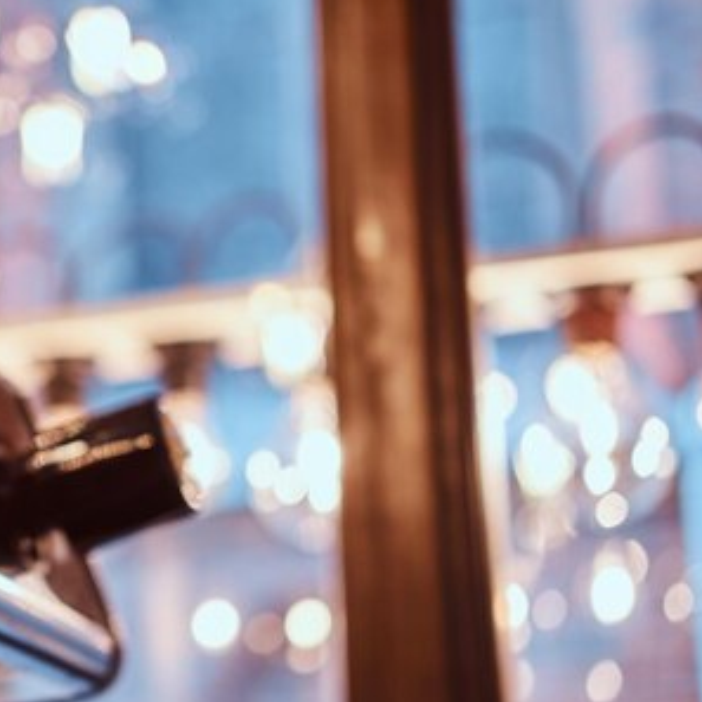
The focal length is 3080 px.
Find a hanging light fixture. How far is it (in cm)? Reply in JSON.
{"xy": [594, 431], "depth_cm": 210.2}
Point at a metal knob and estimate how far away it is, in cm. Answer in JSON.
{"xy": [102, 476], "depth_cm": 100.7}
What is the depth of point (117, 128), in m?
2.298
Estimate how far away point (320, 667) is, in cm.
230.4
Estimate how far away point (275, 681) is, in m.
2.327
